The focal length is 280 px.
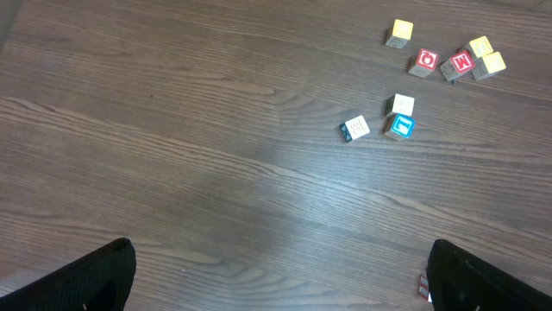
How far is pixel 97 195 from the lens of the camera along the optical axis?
1.446ft

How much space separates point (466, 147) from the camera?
0.455 m

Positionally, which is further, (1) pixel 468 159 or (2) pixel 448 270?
(1) pixel 468 159

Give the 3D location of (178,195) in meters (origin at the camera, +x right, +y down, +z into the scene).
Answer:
(-0.157, 0.062, 0.442)

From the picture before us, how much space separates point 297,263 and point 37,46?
0.566 meters

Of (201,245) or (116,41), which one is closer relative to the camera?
(201,245)

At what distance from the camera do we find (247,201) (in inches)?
17.39

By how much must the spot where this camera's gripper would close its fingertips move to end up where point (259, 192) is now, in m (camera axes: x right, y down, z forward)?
(-0.028, 0.023, 0.349)

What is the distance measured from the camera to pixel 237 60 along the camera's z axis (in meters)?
0.473

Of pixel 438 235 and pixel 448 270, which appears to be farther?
pixel 438 235

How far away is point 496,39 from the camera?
18.97 inches

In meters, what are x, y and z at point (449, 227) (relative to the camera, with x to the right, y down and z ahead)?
(0.272, 0.113, 0.438)

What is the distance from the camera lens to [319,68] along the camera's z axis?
47.2 centimetres

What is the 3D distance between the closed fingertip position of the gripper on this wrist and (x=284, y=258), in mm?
358

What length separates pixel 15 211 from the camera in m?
0.437

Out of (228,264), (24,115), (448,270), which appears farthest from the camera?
(24,115)

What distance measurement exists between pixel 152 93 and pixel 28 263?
0.323 m

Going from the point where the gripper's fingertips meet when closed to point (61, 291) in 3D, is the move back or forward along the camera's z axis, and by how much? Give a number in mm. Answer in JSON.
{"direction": "back", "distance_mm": 31}

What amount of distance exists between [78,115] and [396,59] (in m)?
0.540

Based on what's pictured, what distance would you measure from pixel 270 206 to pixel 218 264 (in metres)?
0.118

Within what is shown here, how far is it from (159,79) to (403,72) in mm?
411

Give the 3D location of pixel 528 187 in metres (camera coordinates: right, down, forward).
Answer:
(0.405, 0.051, 0.447)

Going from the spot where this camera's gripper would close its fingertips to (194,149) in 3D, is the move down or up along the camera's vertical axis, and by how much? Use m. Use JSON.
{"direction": "up", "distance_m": 0.044}

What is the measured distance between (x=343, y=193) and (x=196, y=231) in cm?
23.9

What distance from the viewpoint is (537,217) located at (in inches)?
17.37

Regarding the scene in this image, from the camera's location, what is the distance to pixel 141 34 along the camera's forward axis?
478 millimetres

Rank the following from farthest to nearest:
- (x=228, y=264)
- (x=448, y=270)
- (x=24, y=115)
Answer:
(x=24, y=115), (x=228, y=264), (x=448, y=270)
